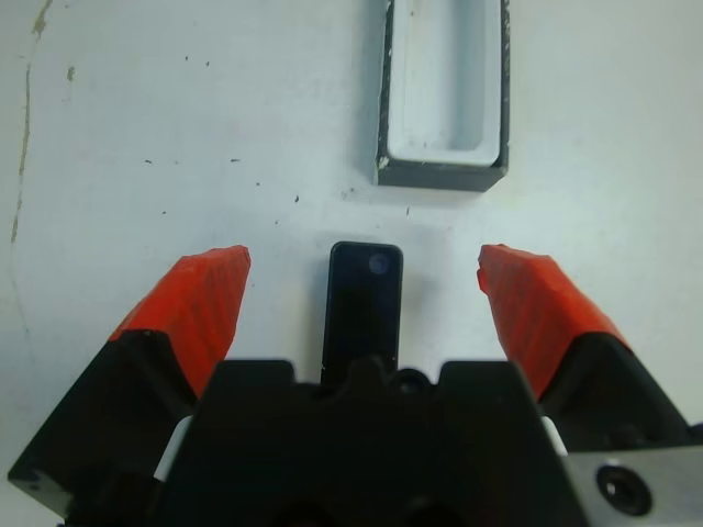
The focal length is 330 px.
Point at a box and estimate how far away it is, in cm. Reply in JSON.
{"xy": [438, 172], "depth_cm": 12.3}
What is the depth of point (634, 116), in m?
0.144
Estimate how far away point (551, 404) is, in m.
0.081
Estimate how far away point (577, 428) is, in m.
0.075
